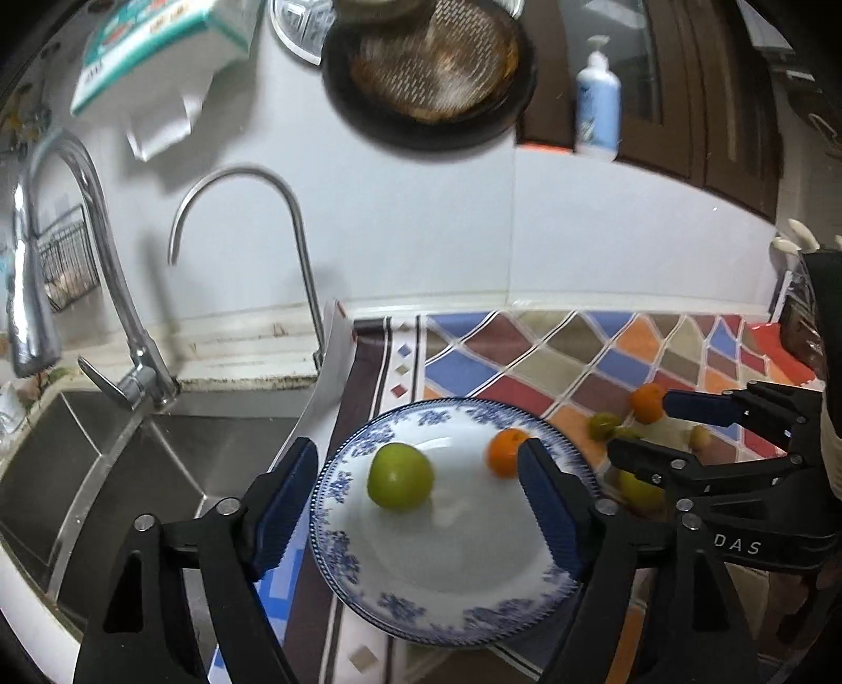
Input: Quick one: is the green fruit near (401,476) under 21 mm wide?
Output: nope
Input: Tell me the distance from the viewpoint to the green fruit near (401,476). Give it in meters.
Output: 0.207 m
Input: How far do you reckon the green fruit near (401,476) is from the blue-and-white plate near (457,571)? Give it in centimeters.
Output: 7.7 cm
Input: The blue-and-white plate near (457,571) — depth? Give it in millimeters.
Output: 179 mm
